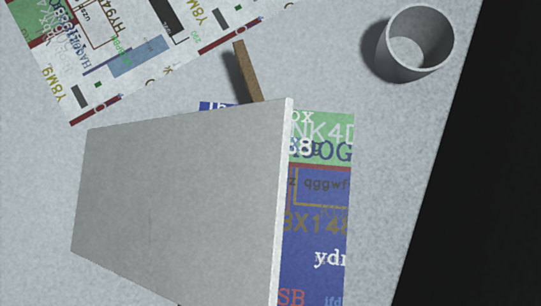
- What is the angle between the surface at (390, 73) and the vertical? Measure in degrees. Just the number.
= 6
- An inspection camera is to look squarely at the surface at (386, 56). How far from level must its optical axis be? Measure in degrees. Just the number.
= 2
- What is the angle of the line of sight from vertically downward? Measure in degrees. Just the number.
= 6
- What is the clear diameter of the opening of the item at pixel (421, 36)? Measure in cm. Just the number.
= 5
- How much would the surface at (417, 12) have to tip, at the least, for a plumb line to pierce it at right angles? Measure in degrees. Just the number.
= 88
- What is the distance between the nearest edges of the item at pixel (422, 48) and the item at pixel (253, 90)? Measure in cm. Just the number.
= 10
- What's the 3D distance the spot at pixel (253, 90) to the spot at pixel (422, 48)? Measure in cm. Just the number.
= 15
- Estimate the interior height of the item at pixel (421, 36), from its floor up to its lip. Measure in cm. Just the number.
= 4
